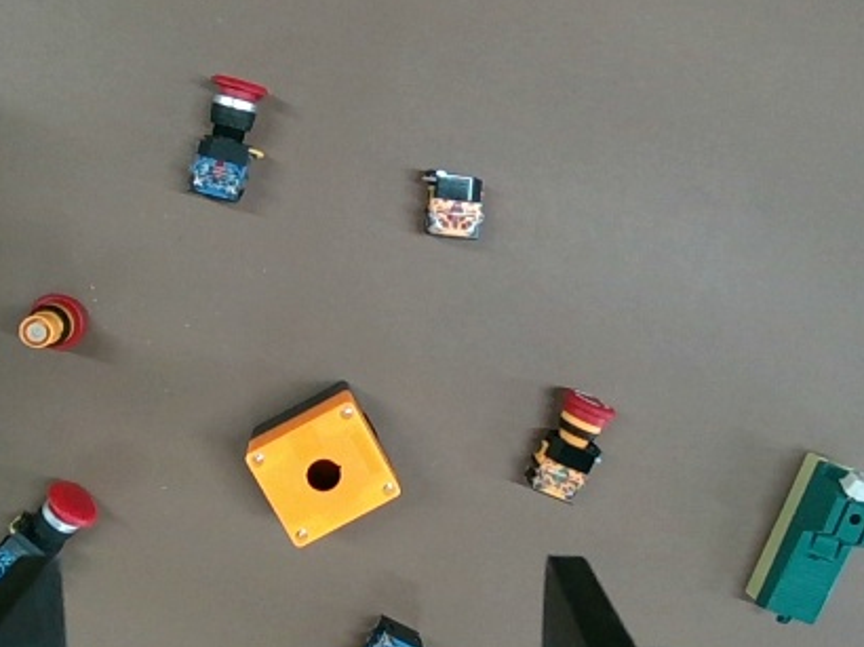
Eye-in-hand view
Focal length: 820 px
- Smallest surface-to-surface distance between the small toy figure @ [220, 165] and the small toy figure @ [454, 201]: 0.111 m
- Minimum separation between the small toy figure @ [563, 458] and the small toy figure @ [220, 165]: 0.264 m
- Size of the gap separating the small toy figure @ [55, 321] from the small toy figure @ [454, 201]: 0.240 m
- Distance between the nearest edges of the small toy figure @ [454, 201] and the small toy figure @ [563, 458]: 0.129 m
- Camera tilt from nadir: 12 deg
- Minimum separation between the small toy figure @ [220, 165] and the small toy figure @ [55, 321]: 0.113 m
